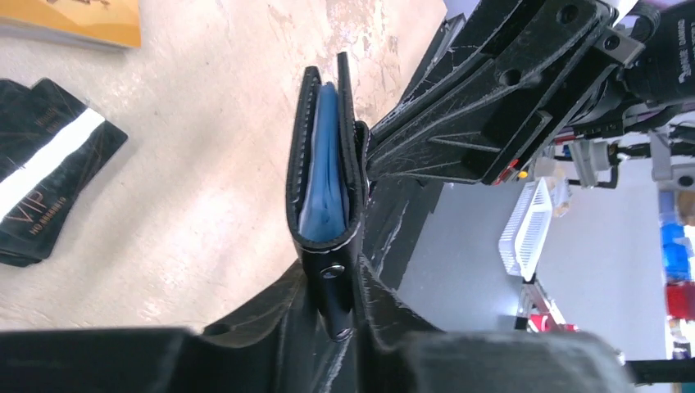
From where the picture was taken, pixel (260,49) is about 35cm away.
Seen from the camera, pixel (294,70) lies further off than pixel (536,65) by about 23cm.
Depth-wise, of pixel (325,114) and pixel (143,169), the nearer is pixel (325,114).
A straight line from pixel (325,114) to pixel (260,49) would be 28cm long.
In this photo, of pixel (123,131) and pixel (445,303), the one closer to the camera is pixel (123,131).
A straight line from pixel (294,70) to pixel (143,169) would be 19cm long.
